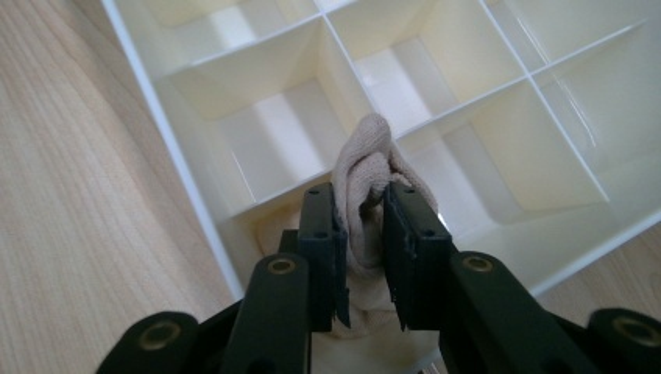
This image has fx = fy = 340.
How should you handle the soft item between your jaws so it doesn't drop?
Keep the jaws firmly closed.
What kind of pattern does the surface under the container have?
It has a light wood-grain pattern.
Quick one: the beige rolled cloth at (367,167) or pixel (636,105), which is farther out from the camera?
pixel (636,105)
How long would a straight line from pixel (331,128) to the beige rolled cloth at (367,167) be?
8.3 centimetres
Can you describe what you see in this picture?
My black gripper is holding a bunched-up beige fabric item over a white tray divided into compartments, which rests on a light wood-look surface.
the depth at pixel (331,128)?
17.3 centimetres
